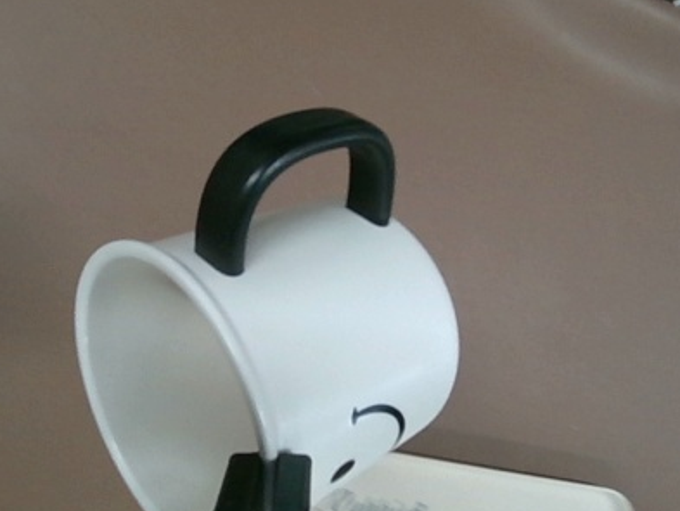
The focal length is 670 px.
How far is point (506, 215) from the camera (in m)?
0.522
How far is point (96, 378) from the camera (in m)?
0.193
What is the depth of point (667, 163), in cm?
56.2
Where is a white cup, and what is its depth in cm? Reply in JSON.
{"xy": [317, 352], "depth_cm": 15.4}
